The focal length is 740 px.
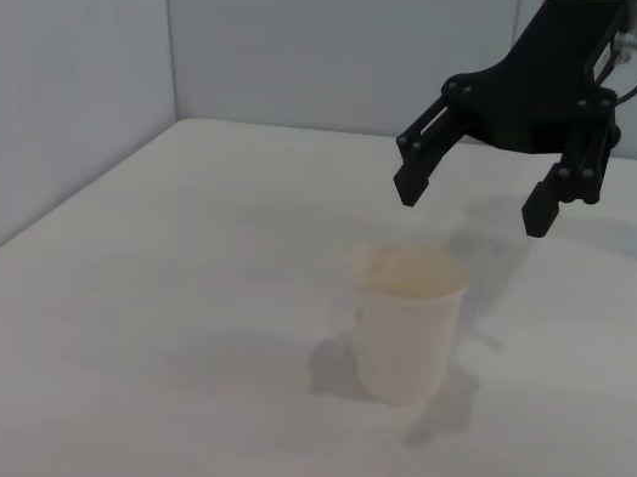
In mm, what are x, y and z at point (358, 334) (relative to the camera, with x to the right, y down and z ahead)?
(24, 59, 457)

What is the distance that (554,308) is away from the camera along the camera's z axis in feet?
1.854

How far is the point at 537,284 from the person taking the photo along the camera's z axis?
0.596 m

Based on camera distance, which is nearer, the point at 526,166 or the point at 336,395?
the point at 336,395

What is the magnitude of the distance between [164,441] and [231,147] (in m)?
0.478

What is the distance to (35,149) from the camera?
25.55 inches

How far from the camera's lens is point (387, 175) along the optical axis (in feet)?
2.580

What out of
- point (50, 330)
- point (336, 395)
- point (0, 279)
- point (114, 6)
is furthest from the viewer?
point (114, 6)

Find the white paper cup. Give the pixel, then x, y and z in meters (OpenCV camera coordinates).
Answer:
[406,330], at (0.050, 0.053, 0.427)

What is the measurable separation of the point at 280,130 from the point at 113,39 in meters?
0.234

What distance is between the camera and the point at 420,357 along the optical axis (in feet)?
1.438

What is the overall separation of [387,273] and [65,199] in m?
0.376

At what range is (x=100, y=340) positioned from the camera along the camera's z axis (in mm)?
507

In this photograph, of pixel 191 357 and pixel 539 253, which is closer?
pixel 191 357

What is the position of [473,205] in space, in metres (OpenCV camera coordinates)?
(0.150, -0.032, 0.727)

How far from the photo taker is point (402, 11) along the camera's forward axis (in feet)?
2.697

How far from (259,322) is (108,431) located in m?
0.142

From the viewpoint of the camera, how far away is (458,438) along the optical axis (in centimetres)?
43.6
